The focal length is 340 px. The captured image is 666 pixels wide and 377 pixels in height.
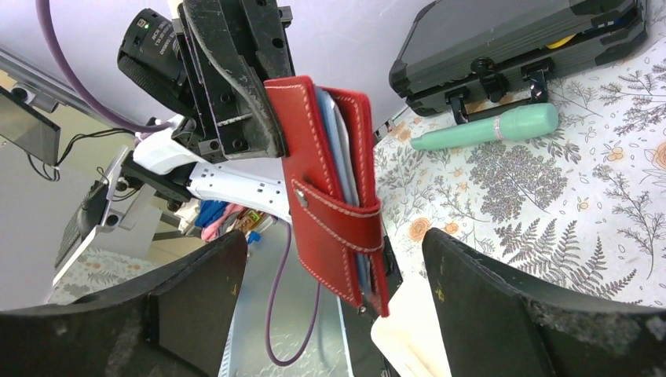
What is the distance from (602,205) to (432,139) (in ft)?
0.853

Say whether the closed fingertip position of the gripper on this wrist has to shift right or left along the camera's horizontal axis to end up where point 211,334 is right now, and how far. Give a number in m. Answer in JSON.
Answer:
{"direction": "left", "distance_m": 0.038}

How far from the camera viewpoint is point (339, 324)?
1.804 ft

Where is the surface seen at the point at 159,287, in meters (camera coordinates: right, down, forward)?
(-0.043, 0.023, 0.082)

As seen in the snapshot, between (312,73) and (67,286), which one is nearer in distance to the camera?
(312,73)

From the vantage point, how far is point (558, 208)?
0.387 meters

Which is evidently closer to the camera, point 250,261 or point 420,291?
point 420,291

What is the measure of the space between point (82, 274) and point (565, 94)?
2426 mm

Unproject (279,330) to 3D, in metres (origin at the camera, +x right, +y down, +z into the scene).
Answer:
(-0.111, 0.269, 0.661)

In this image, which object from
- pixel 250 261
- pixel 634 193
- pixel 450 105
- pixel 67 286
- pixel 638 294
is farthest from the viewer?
pixel 67 286

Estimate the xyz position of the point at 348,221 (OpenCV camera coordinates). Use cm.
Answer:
(0.5, 1.2, 13.9)

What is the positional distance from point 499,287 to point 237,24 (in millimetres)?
207

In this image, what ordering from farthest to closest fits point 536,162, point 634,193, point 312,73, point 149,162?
point 312,73 → point 149,162 → point 536,162 → point 634,193

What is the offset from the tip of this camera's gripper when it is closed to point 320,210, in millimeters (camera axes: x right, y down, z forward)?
(-6, -10, 0)

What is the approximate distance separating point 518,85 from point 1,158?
102.48 inches

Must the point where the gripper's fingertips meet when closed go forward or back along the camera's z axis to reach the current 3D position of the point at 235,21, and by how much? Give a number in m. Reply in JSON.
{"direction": "forward", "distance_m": 0.060}

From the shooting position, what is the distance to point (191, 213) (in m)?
1.393

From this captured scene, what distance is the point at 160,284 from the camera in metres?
0.084

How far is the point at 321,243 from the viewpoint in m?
0.166

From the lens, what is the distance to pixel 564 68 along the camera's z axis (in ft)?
1.458

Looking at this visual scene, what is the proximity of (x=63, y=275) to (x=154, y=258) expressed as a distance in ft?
6.129

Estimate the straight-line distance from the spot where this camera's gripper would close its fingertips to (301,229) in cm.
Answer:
3.8

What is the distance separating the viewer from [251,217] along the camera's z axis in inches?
38.41

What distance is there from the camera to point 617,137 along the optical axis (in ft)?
1.239

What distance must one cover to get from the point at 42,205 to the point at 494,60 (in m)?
2.364

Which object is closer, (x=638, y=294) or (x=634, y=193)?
(x=638, y=294)

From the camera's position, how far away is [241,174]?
0.553 meters
